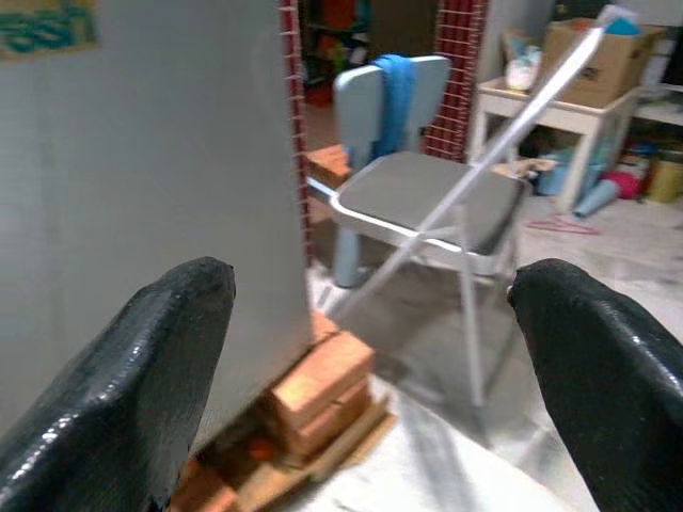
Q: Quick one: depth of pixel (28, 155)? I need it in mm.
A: 374
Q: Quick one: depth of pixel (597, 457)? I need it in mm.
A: 73
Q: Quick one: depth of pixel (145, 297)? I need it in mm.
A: 74
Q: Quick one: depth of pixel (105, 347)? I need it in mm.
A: 62
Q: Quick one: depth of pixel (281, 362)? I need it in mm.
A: 787
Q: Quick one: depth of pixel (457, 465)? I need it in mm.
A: 861
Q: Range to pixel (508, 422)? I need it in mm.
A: 934
